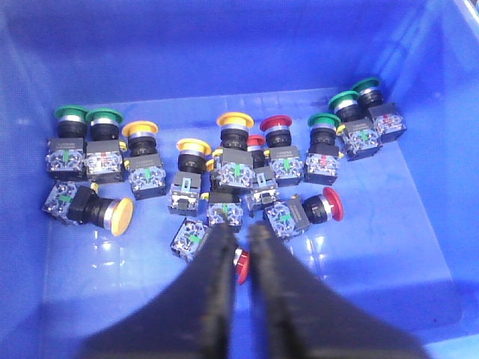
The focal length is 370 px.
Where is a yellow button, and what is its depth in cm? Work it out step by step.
Location: (123, 211)
Edge pixels: (117, 234), (126, 197)
Span in pixels = √((126 − 117)² + (234 − 197)²) = 38 px
Real span ≈ 3.6 cm
Distance = focal length × real span / span in pixels = 370 × 3.6 / 38 = 35.1 cm
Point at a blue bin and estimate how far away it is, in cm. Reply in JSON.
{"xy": [175, 63], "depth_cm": 39.5}
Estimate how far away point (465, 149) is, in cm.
34.7
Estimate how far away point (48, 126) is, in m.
0.385
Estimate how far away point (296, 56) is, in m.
0.413
